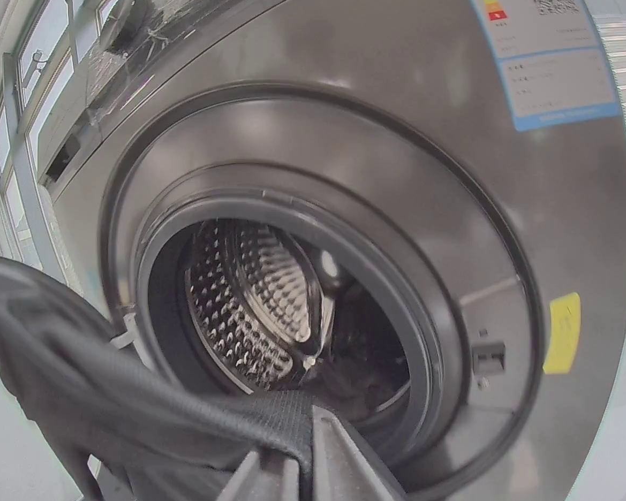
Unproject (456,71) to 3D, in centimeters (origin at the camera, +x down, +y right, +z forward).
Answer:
(-8.9, 7.2, 11.7)

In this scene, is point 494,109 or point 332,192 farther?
point 332,192

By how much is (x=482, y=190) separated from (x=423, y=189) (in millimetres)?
31

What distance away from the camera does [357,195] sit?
0.164 m

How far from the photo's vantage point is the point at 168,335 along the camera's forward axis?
12.20 inches

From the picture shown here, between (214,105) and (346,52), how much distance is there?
0.311 feet

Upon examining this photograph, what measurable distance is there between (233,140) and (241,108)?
0.076 ft

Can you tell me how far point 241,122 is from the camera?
17.3cm

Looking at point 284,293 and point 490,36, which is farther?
point 284,293

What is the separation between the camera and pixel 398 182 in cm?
15.1

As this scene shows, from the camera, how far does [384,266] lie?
0.548 feet

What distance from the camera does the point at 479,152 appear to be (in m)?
0.125

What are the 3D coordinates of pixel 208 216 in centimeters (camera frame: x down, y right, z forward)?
(-2.7, -8.0, 20.3)

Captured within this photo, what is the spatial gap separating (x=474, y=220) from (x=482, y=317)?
6.2cm

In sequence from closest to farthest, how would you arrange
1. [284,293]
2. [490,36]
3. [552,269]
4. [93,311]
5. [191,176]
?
1. [490,36]
2. [552,269]
3. [191,176]
4. [93,311]
5. [284,293]

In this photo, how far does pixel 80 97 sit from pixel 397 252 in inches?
13.39

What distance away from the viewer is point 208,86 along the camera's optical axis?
0.166 metres

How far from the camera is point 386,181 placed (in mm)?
153

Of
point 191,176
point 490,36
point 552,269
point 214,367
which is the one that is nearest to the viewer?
point 490,36

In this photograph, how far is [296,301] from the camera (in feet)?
1.811

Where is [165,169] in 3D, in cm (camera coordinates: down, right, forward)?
(-6.9, -12.4, 21.2)

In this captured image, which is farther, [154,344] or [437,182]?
[154,344]

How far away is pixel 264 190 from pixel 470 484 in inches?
12.23
